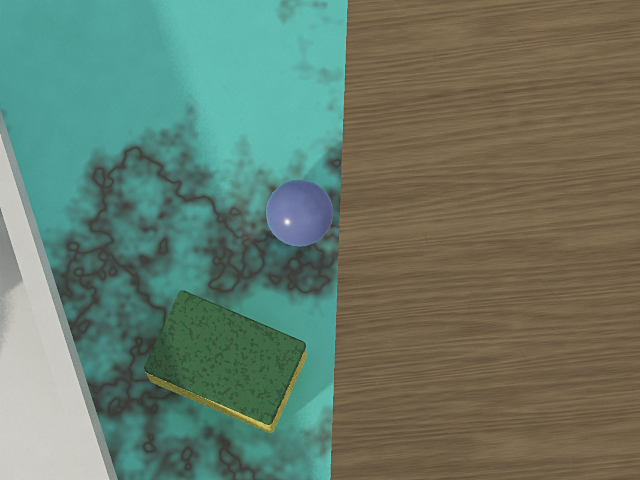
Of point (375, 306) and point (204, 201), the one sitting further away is point (375, 306).
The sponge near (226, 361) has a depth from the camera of 4 feet.
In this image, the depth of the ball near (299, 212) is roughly 4 feet.
